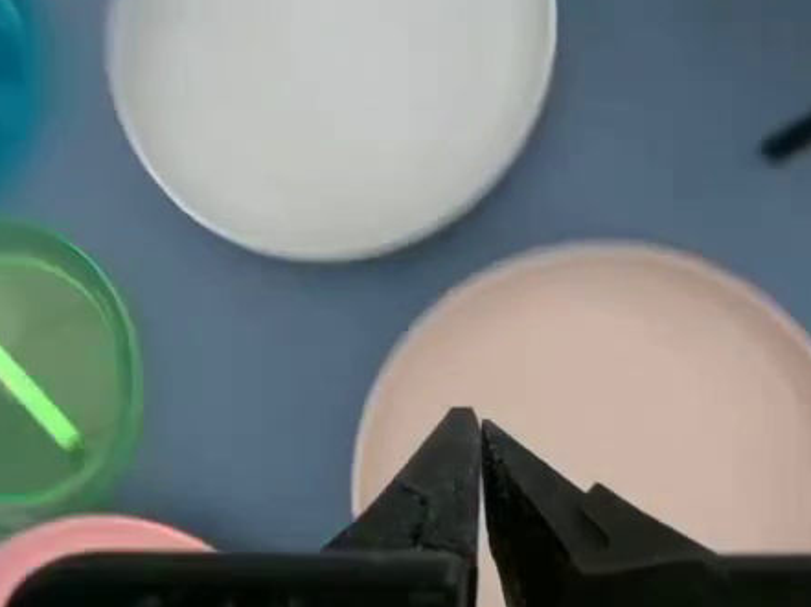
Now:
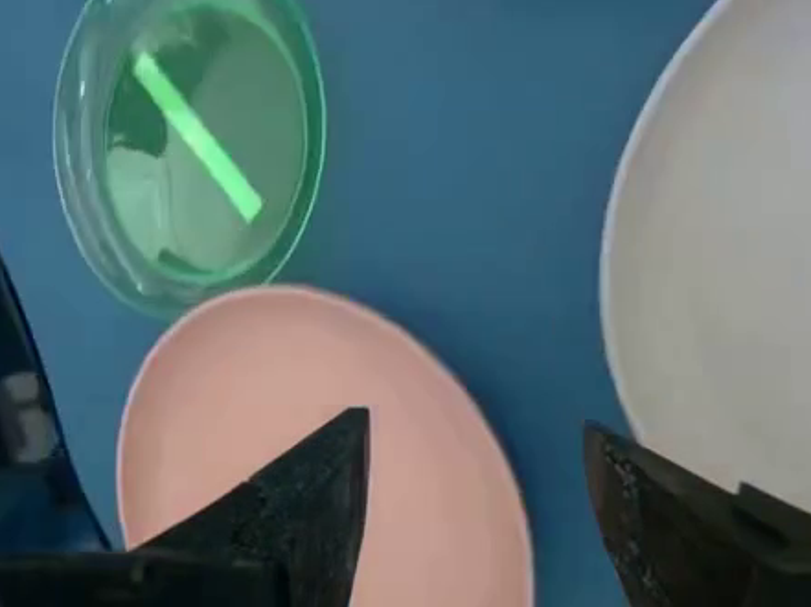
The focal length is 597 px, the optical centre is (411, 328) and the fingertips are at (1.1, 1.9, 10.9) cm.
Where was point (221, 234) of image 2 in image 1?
[40, 464]
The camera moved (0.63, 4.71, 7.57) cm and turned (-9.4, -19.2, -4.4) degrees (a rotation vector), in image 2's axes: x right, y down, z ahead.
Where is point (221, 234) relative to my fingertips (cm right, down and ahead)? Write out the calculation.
Same point in image 1: (40, 464)
Lens distortion: small
Without the rotation = (40, 464) rotated by (9.4, 19.2, 4.4) degrees = (277, 335)
Shift in y = 335 - 234 = 101 px
Pixels from centre = 335 - 328 = 7 px
Depth = (focal length * move down - pixels from centre * move ahead) / shift = (597 * 4.71 - 7 * 7.57) / 101 = (2811.87 - 52.99) / 101 = 2758.88 / 101 = 27.3 cm
Right of the camera = (x - centre x) * depth / focal length = (221 - 411) * 27.3 / 597 = -8.7 cm
Down from the camera = (y - centre y) * depth / focal length = (234 - 328) * 27.3 / 597 = -4.3 cm
Offset = (right, down, depth) - fingertips = (-8.7, -4.3, 27.3) - (1.1, 1.9, 10.9) = (-9.8, -6.2, 16.4) cm
Is that point where the fingertips would close? no
